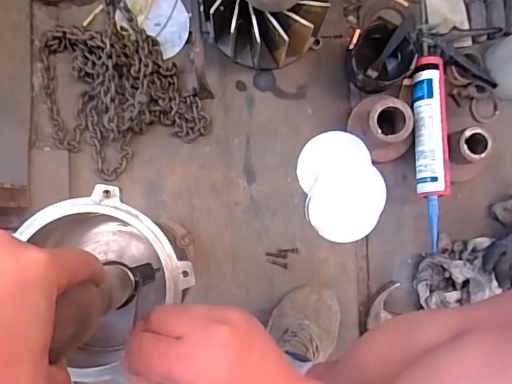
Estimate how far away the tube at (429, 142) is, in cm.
77.6
